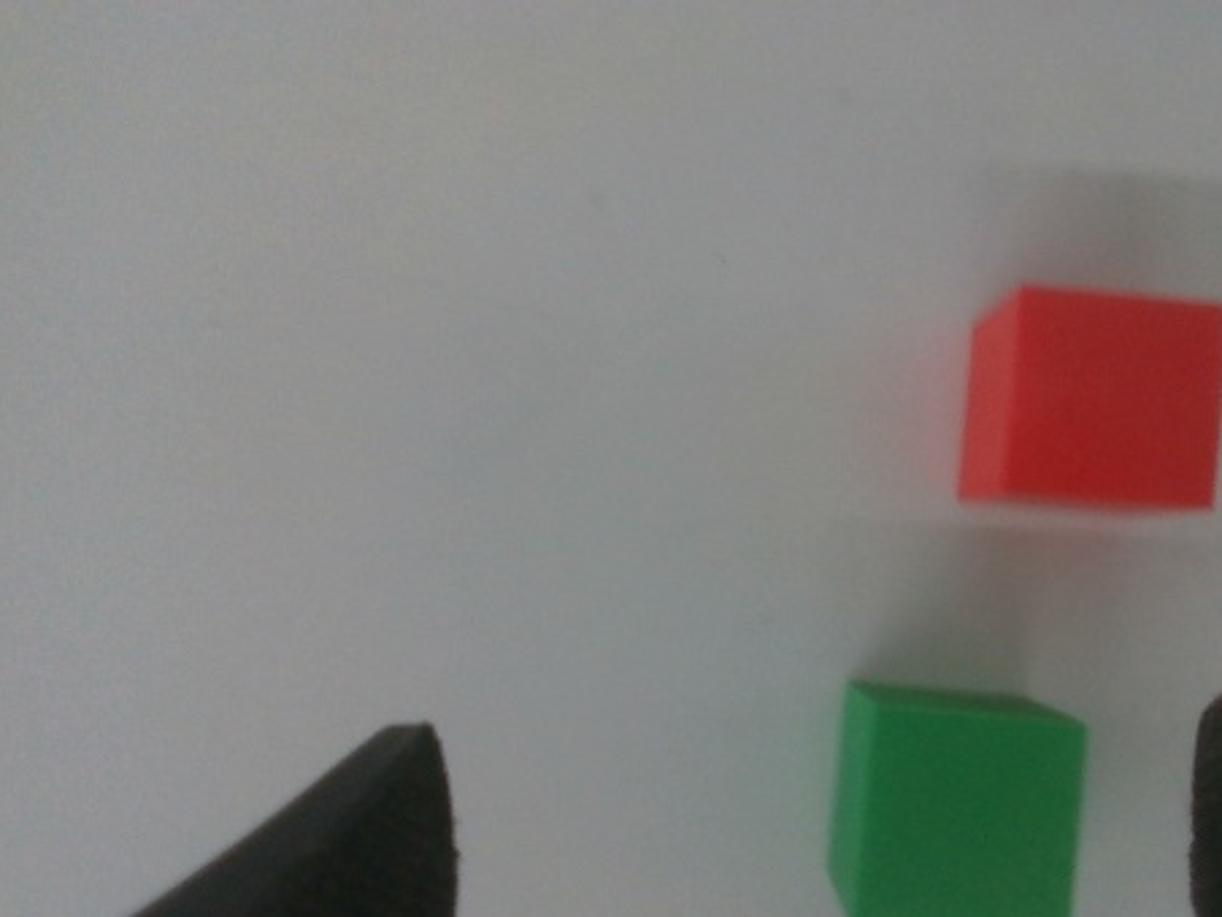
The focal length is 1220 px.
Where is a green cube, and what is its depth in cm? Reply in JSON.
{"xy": [958, 810], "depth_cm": 27.1}
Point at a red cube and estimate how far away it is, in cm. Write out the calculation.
Pixel: (1093, 396)
Edges: (1084, 510), (1101, 289)
Apparent size = √((1101 − 1084)² + (510 − 289)²) = 222 px
Physical size ≈ 5.1 cm
Distance from the camera = focal length × physical size / apparent size = 1220 × 5.1 / 222 = 28.0 cm
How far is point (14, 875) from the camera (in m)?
0.31
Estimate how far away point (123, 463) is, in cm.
31.5
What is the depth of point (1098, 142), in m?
0.34
